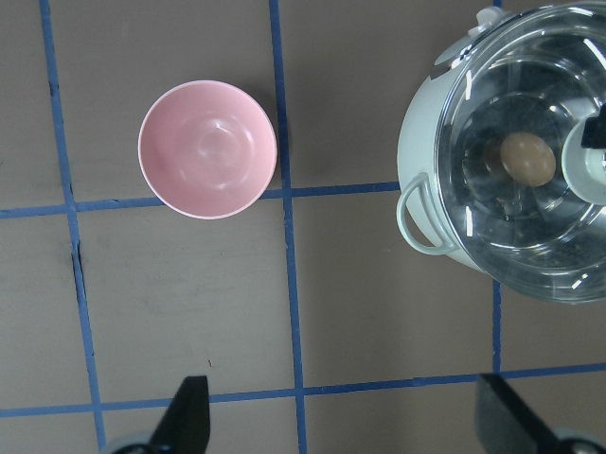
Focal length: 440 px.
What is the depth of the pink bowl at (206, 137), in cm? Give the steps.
True size ≈ 13.3 cm
Edge pixels: (207, 80), (207, 218)
Size in pixels = 218 - 80 = 138 px
Depth = focal length × true size / size in pixels = 440 × 13.3 / 138 = 42.4 cm
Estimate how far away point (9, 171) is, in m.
0.476
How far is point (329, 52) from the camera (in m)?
0.472
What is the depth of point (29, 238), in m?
0.487
